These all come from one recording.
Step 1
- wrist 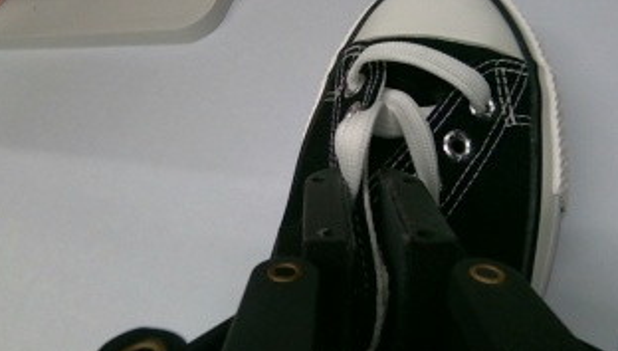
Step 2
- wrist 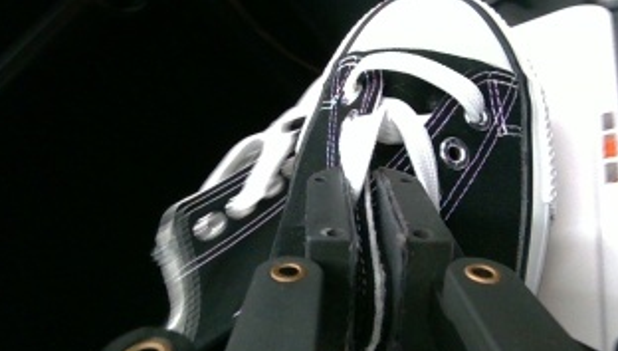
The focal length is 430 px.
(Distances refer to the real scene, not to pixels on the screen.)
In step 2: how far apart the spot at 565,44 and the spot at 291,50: 117.2 cm
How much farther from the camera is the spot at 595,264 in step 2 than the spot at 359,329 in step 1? 5.8 cm
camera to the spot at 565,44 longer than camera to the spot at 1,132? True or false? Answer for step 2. false
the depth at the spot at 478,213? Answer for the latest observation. 10.8 cm
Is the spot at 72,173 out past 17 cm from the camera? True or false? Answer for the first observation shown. true
